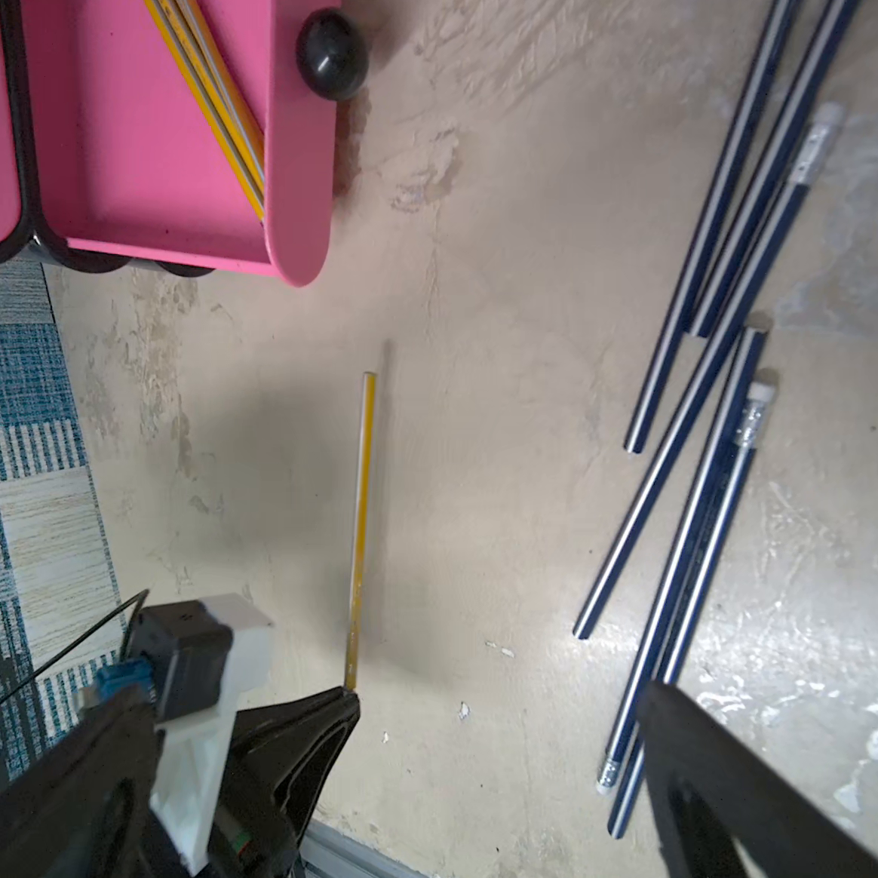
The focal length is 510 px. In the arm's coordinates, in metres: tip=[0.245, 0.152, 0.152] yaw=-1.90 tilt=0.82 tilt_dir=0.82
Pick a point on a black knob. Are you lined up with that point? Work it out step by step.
Black knob: at (331, 51)
Going straight down, the gripper lands at: (656, 528)
Gap right in the picture: about -0.120 m
Gap up in the picture: about 0.175 m
Picture right, in the arm's axes = (cos(yaw), sin(yaw)) = (cos(-1.90), sin(-1.90)) = (-0.323, -0.946)
Picture up, in the arm's axes = (-sin(yaw), cos(yaw)) = (0.946, -0.323)
Move = gap right * picture right + gap up * picture up = -0.120 * (-0.323, -0.946) + 0.175 * (0.946, -0.323) = (0.204, 0.057) m
New position = tip + move = (0.245, 0.152) + (0.204, 0.057) = (0.449, 0.209) m
Distance to move = sqrt(0.204^2 + 0.057^2) = 0.212 m
Lined up (within 0.02 m)? 0.212 >= 0.02, so no
